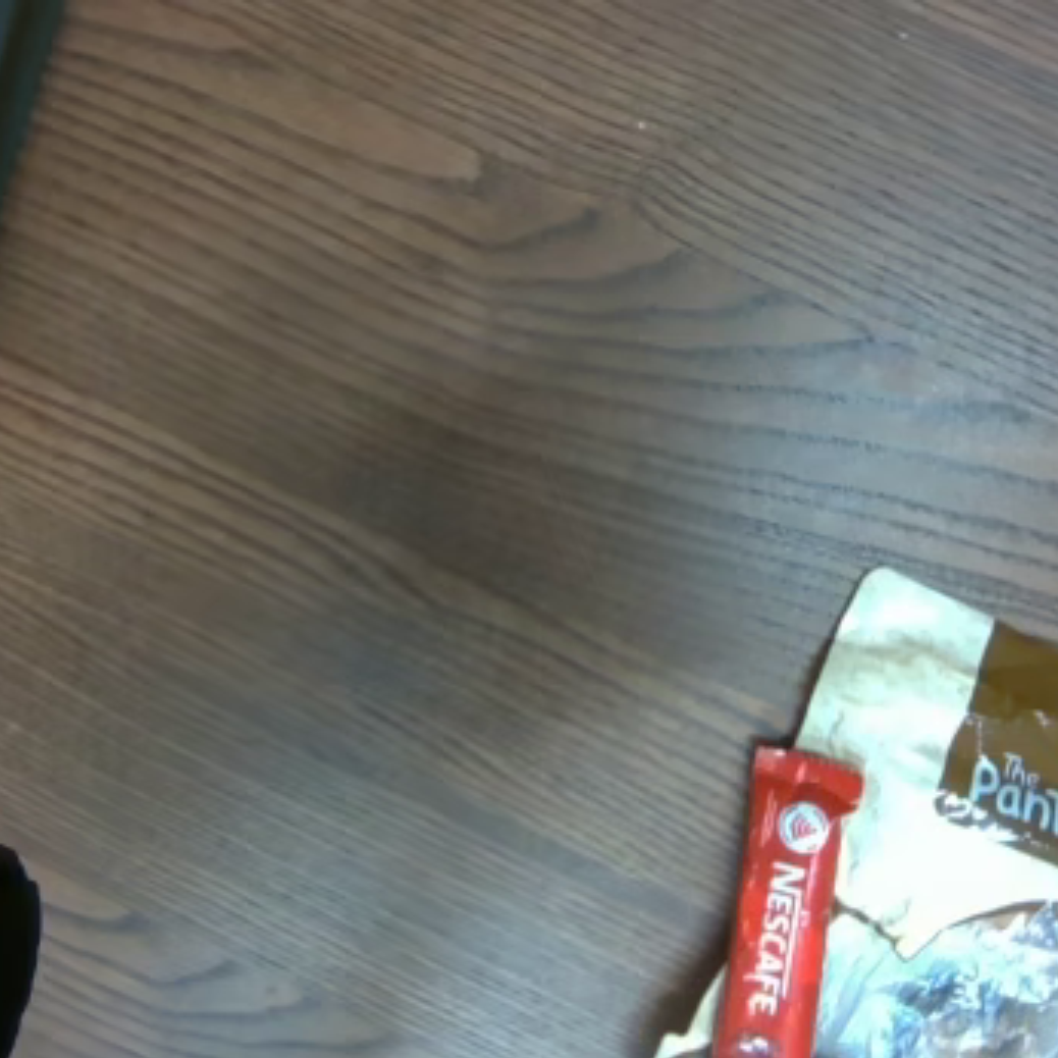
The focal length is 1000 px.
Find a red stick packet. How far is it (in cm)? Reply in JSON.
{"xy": [802, 784], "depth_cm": 30.7}
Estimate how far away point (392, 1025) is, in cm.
34.9
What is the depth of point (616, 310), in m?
0.31
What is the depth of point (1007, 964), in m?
0.31
